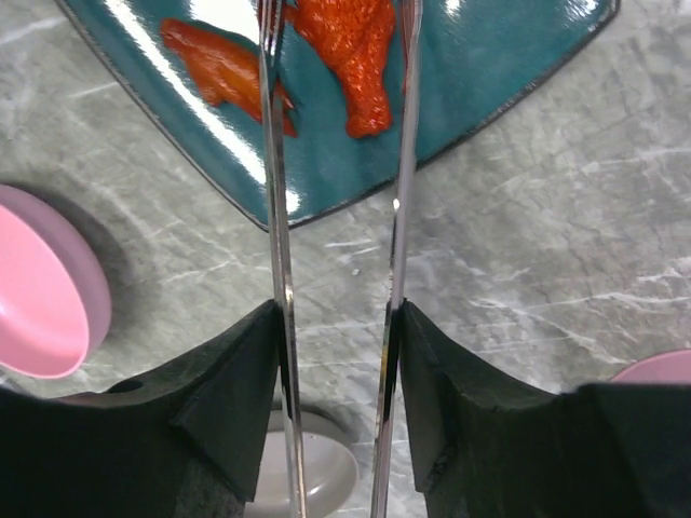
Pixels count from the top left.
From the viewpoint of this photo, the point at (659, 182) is 0.204 meters away.
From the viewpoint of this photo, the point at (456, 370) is 0.084 meters away.
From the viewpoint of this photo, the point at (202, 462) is 0.075 meters away.
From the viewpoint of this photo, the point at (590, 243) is 0.220 meters away.
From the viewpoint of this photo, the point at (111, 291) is 0.254 meters away.
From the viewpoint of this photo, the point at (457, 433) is 0.063 meters away.
